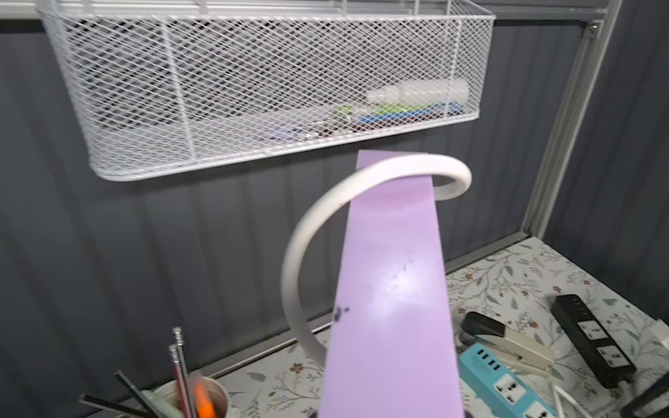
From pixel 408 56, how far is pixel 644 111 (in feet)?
1.656

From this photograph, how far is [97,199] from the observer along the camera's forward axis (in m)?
0.429

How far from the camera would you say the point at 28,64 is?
359mm

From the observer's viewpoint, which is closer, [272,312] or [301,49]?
[301,49]

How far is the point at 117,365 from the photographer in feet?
1.753

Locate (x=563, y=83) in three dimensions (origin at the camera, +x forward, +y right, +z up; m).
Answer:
(0.676, 0.450, 0.230)

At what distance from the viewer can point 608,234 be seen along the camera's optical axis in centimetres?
69.2

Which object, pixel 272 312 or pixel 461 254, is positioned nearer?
pixel 272 312

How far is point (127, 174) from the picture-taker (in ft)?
1.005

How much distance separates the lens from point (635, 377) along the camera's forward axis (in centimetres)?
51.7

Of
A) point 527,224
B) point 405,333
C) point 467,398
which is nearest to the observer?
point 405,333

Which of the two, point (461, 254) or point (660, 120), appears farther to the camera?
point (461, 254)

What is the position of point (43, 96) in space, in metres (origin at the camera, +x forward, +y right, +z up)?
(0.373, -0.252, 0.092)

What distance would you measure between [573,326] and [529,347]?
0.389 feet

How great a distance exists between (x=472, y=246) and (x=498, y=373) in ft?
1.089

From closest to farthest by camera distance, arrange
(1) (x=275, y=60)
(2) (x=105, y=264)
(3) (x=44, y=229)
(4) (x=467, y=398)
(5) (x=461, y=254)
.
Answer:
1. (1) (x=275, y=60)
2. (3) (x=44, y=229)
3. (2) (x=105, y=264)
4. (4) (x=467, y=398)
5. (5) (x=461, y=254)

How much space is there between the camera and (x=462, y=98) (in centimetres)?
41.3

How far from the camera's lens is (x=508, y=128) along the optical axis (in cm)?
66.7

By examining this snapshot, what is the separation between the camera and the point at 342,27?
38.9 cm

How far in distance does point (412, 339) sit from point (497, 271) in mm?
718

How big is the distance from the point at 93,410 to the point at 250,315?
0.225 metres

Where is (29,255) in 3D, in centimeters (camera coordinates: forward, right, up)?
(42.7, -30.5, -4.6)

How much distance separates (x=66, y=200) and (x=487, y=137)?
23.89 inches
